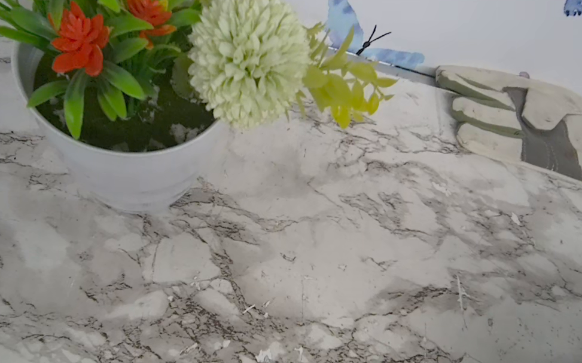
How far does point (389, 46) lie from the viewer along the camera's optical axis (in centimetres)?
50.4

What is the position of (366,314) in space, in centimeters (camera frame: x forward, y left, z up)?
(33.6, -6.2, -10.5)

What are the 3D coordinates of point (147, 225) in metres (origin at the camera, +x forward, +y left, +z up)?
(0.315, 0.117, -0.034)

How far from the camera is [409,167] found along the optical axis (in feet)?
1.400

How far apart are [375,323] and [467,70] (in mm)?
331

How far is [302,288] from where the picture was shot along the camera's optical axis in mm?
330

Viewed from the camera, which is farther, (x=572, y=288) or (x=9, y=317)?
(x=572, y=288)

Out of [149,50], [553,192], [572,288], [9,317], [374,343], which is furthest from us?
[553,192]

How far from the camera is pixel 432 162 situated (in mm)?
439

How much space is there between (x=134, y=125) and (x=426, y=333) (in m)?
0.280

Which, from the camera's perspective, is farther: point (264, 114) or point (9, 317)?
point (9, 317)

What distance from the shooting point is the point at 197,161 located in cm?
25.2

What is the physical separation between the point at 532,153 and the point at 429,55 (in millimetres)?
156

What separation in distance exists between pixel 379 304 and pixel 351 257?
0.044 m

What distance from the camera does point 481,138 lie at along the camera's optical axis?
0.470 m

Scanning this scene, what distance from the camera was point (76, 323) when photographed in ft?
0.870

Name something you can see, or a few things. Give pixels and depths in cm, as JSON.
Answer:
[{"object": "potted plant", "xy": [134, 157], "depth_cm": 20.9}]

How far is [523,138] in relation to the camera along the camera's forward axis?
1.606 ft
